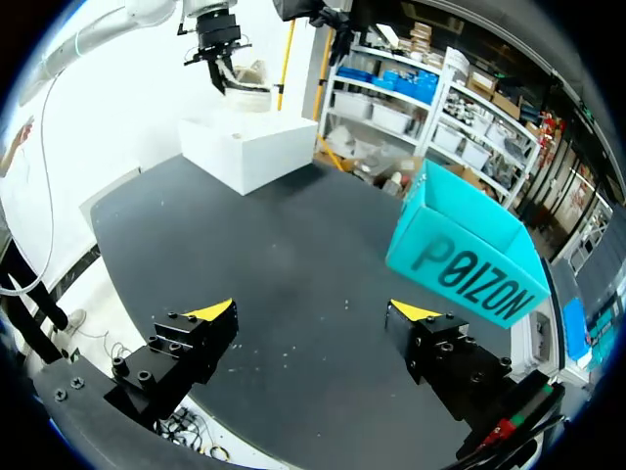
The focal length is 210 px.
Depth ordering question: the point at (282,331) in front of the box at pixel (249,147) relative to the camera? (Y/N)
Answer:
Y
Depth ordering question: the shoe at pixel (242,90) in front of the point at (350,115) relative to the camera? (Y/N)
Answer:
Y
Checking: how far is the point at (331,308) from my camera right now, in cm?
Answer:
31.6cm.
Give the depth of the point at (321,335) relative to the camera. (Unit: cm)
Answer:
28.1cm from the camera.
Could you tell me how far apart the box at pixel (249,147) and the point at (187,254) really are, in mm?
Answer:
About 261mm, straight-line.
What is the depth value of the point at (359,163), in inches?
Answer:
71.3in from the camera.
